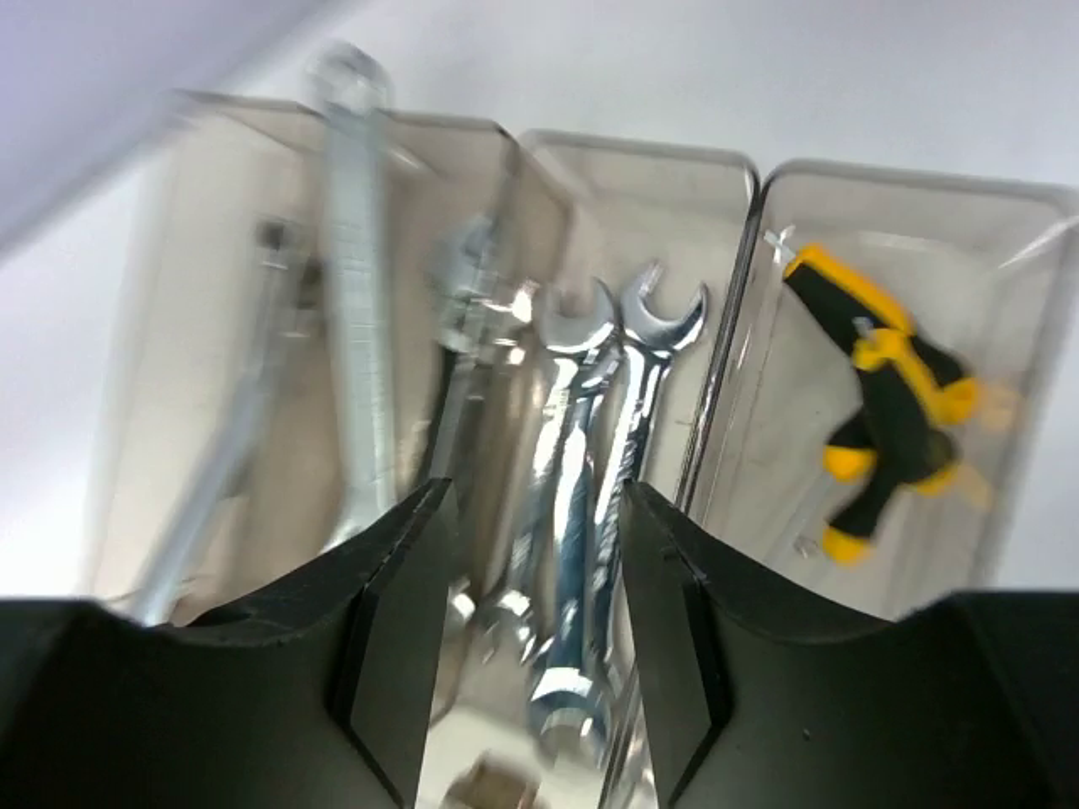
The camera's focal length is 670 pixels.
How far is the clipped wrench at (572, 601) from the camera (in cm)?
26.9
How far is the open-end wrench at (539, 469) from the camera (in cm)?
27.6
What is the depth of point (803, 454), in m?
0.237
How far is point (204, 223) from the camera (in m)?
0.341
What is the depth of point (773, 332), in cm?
24.1
